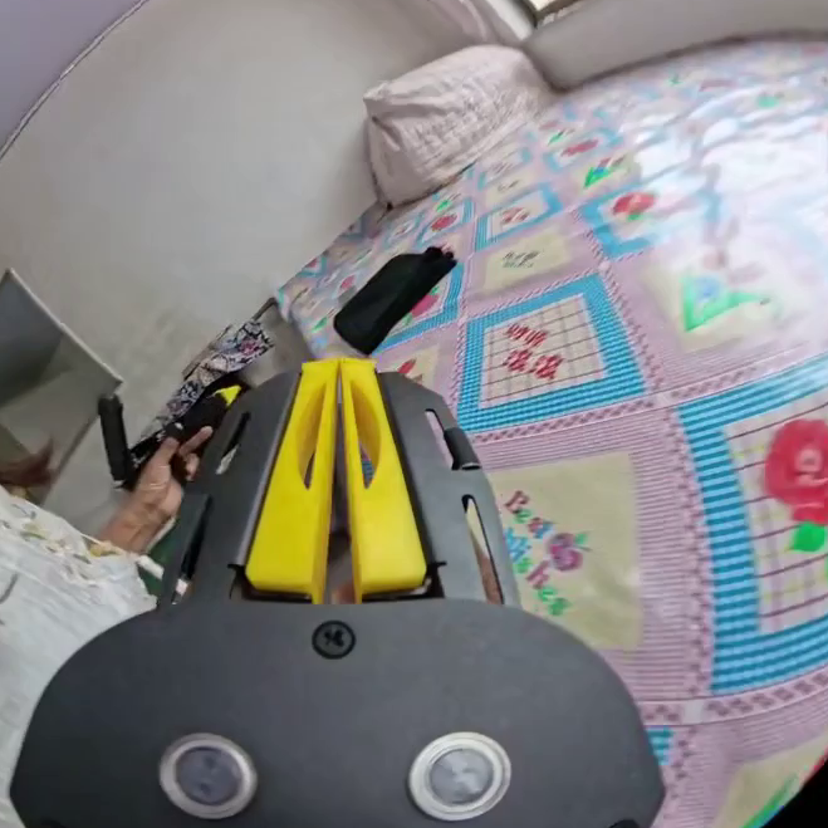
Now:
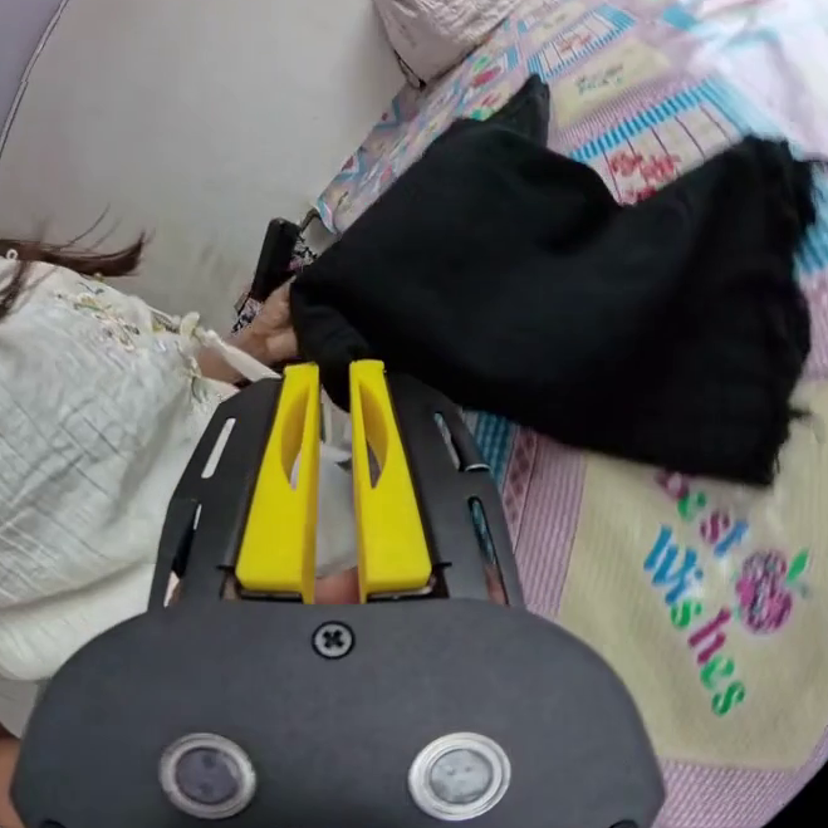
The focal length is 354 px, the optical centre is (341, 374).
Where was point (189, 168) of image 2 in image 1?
[167, 235]
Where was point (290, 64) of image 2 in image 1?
[281, 163]
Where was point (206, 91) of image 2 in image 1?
[201, 168]
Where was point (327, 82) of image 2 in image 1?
[308, 187]
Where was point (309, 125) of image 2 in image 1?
[284, 222]
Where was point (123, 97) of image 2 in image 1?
[126, 150]
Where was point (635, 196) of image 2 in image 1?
[517, 356]
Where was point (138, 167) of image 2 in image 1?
[122, 221]
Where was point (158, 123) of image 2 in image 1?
[151, 185]
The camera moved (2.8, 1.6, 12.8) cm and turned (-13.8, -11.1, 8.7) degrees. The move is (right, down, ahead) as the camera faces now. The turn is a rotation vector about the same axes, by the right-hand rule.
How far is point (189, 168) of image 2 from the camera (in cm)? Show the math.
Match in image 1: (167, 235)
Lens distortion: too large to triangulate
Depth ≈ 160.3 cm
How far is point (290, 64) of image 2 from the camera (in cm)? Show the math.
Match in image 1: (281, 163)
Lens distortion: too large to triangulate
Depth ≈ 133.7 cm
